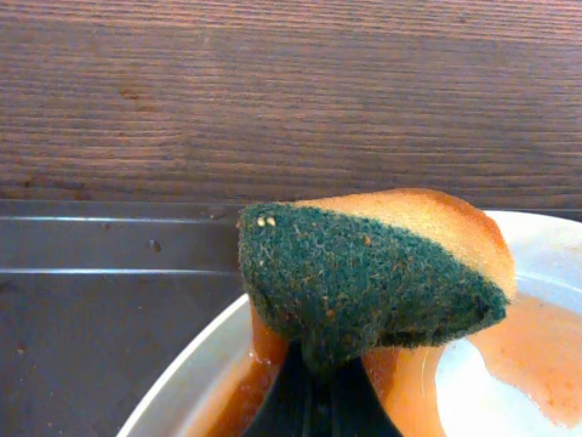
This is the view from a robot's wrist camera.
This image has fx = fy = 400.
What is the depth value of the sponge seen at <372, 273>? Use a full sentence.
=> The camera sees the sponge seen at <372, 273> at a depth of 0.073 m.
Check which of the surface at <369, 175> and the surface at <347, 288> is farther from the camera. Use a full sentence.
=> Comparing how far the surface at <369, 175> and the surface at <347, 288> are from the camera, the farther is the surface at <369, 175>.
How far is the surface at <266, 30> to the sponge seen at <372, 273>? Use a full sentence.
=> distance from the surface at <266, 30> to the sponge seen at <372, 273> is roughly 0.091 m
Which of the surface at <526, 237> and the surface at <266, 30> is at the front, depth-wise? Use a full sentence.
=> Between the surface at <526, 237> and the surface at <266, 30>, the one closer to the camera is the surface at <526, 237>.
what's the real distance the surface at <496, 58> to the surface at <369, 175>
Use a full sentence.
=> The 3D distance between the surface at <496, 58> and the surface at <369, 175> comes to 0.061 m.
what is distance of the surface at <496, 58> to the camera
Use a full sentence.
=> Measured from the camera, the surface at <496, 58> is 0.123 m away.
